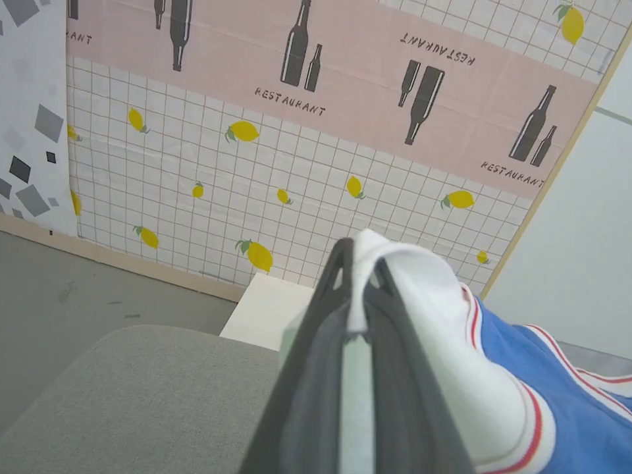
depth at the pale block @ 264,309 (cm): 89
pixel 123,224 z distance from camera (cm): 101
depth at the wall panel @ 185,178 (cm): 90
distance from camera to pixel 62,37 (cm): 77
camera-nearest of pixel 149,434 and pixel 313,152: pixel 149,434
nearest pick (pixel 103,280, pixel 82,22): pixel 82,22
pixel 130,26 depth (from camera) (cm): 74
